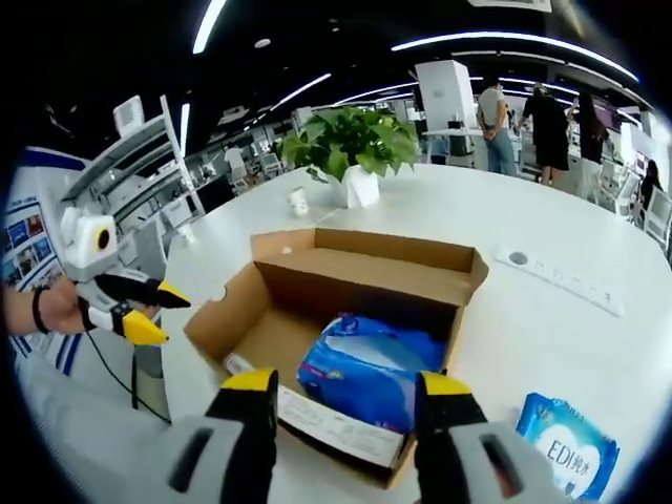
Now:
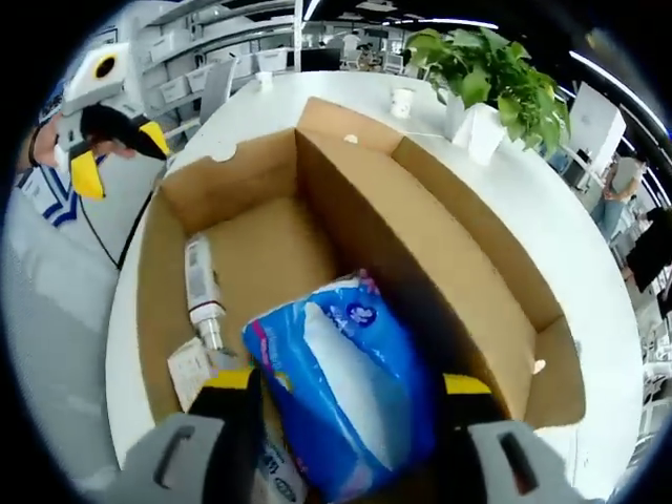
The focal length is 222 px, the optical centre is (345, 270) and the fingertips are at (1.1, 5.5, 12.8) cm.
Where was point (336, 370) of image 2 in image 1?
[358, 350]
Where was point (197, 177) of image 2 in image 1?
[210, 317]
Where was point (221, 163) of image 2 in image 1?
[221, 301]
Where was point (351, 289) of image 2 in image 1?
[339, 321]
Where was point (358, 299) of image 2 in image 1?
[345, 322]
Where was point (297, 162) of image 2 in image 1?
[265, 280]
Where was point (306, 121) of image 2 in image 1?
[256, 253]
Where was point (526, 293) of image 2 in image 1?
[446, 260]
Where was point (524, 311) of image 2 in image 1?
[450, 269]
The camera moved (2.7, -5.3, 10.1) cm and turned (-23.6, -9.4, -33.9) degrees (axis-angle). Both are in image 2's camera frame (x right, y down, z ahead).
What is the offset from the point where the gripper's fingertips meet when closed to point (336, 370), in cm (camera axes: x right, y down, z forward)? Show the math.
In image 1: (358, 350)
Lens distortion: small
Without the rotation = (358, 350) rotated by (23.6, 9.4, 33.9) degrees = (373, 265)
Shift in y = 265 - 370 = -105 px
Pixels from centre = 265 - 270 = -5 px
Depth = (focal length · move down - pixels from centre · move ahead) / shift = (222 · (-5.3) - (-5) · 10.1) / (-105) = (-1176.6 - (-50.5)) / (-105) = -1126.1 / (-105) = 10.7 cm
Right of the camera ≈ -0.5 cm
Down from the camera ≈ 5.3 cm
Offset = (right, down, depth) - fingertips = (-0.5, 5.3, 10.7) - (1.1, 5.5, 12.8) = (-1.6, -0.2, -2.1) cm
Would closing now pinch that exact spot? yes
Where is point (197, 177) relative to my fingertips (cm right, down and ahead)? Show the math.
In image 1: (210, 317)
Lens distortion: too large to triangulate
Estimated depth ≈ 16.5 cm
Right of the camera ≈ -14.2 cm
Down from the camera ≈ -8.9 cm
Offset = (right, down, depth) - fingertips = (-14.2, -8.9, 16.5) - (1.1, 5.5, 12.8) = (-15.3, -14.4, 3.7) cm
Would closing now pinch that exact spot? no
